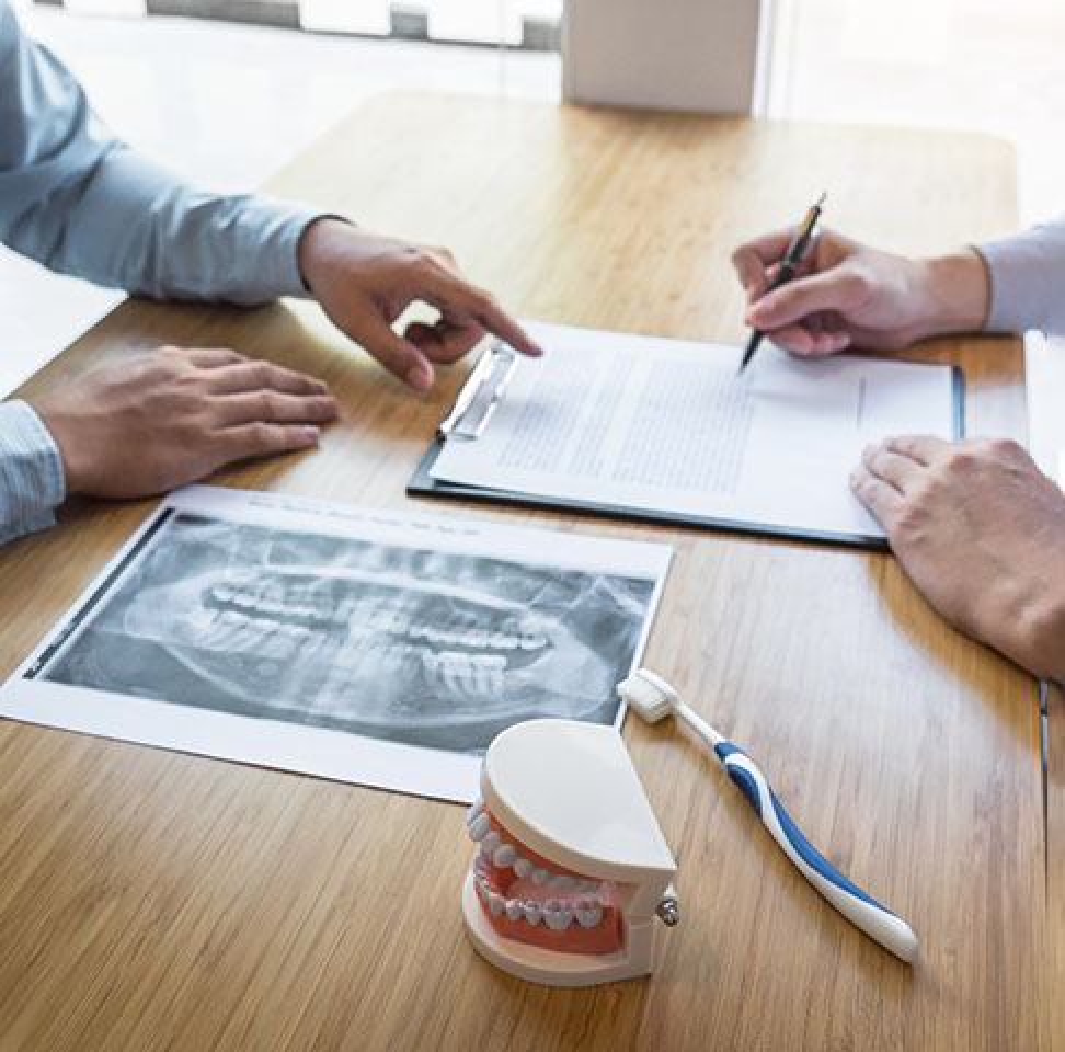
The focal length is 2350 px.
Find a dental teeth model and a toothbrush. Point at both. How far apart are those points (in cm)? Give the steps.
Dental teeth model: pixel (566, 858), depth ≈ 92.3 cm
Toothbrush: pixel (774, 816), depth ≈ 100.6 cm
Gap in the image plane ≈ 9.0 cm
Depth gap = 100.6 - 92.3 = 8.3 cm
Straight-line distance = √(gap in the image plane² + depth gap²) = √(9.0² + 8.3²) = 12.2 cm
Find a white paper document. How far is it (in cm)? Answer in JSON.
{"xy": [697, 430], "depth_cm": 125.5}
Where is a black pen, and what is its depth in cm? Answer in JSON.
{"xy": [787, 268], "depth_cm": 135.8}
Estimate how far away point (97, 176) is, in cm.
143.0
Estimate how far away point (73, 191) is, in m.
1.430
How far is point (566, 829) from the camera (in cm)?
92.9
